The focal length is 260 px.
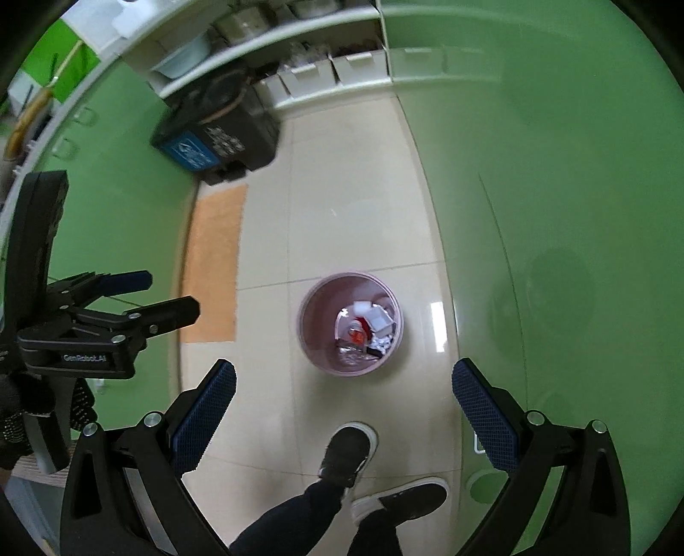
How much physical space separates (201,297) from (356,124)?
881 mm

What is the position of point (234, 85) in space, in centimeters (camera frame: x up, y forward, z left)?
(67.2, 60.2, 36.3)

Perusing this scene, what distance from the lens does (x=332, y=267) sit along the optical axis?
0.760m

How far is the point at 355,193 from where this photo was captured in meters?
0.803

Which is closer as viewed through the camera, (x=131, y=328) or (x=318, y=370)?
(x=131, y=328)

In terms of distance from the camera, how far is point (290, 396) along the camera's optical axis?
0.699 m

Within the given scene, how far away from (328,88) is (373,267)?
2.640 feet

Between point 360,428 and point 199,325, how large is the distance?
25.35 inches

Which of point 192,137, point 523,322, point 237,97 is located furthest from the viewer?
point 192,137

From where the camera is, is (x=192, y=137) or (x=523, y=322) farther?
(x=192, y=137)

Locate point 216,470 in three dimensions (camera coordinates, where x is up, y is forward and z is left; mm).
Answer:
(-643, 688, 462)

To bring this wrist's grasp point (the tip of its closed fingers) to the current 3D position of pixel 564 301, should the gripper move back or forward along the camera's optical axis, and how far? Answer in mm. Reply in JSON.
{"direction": "forward", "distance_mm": 26}

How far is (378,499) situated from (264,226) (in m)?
0.919

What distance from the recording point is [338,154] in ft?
2.814

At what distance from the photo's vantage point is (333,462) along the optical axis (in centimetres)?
57.7

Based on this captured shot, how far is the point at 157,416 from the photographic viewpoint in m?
0.062

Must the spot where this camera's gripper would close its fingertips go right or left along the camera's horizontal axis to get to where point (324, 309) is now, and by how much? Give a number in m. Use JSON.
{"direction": "left", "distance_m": 0.051}

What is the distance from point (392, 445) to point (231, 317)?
24.80 inches

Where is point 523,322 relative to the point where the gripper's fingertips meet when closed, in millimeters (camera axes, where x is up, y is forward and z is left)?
(2, 110, -194)

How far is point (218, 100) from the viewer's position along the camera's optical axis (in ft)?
1.940

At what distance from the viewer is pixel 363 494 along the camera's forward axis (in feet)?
1.917

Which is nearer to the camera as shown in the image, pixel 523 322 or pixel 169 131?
pixel 523 322

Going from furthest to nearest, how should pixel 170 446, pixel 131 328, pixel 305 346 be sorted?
pixel 305 346 → pixel 131 328 → pixel 170 446

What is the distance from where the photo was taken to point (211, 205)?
3.094ft

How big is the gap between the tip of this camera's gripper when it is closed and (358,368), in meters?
0.486

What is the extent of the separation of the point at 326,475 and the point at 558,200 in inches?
28.54

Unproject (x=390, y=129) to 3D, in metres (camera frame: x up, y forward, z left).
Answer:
(0.607, 0.840, -0.168)
